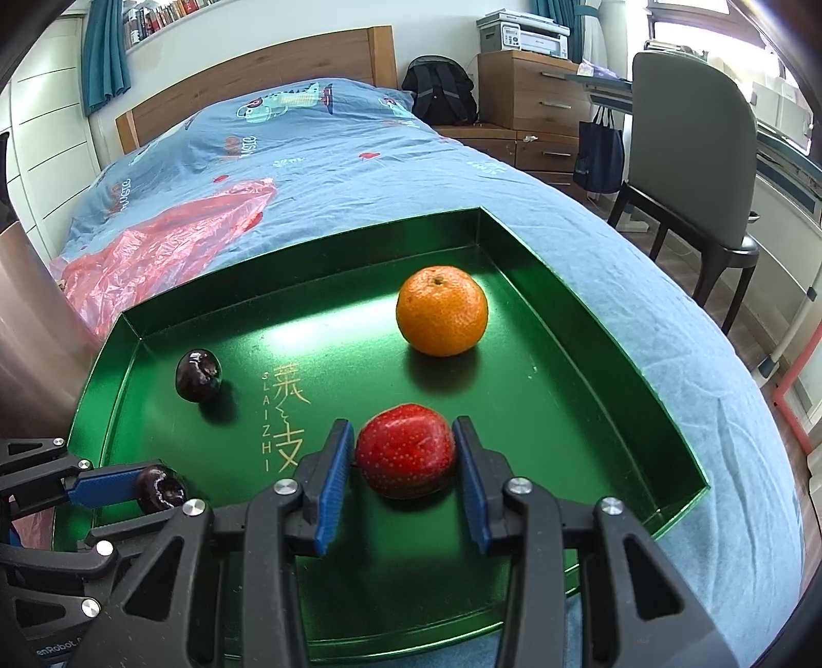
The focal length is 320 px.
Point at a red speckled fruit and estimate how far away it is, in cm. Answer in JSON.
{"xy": [406, 453], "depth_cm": 9.4}
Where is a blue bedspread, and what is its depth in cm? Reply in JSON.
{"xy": [347, 156], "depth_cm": 52.6}
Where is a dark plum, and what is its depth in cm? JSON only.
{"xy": [198, 379], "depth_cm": 13.8}
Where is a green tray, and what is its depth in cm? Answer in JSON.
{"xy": [298, 326], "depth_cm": 18.6}
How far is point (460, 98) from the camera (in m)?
1.146
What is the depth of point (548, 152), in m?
1.223
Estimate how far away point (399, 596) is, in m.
0.086
